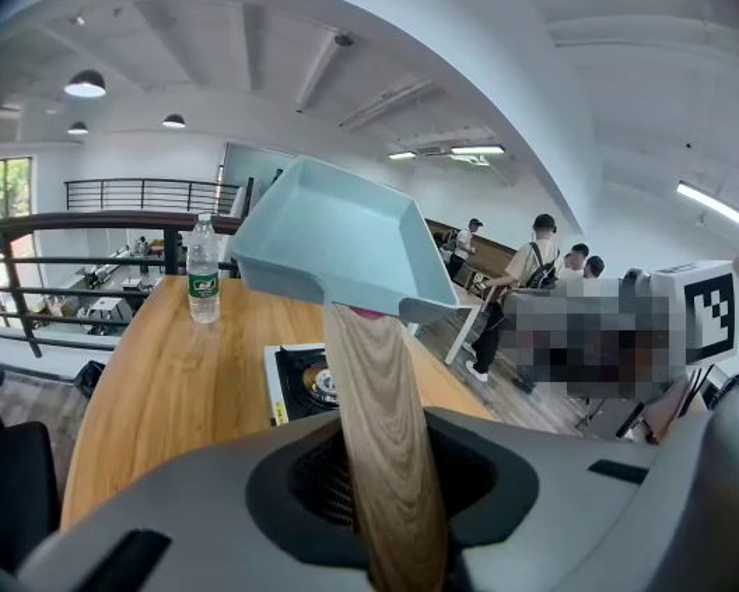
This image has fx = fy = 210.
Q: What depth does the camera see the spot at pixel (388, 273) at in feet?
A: 0.7 feet
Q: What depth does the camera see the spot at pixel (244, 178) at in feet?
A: 16.0 feet
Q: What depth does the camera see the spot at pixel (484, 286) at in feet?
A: 5.4 feet
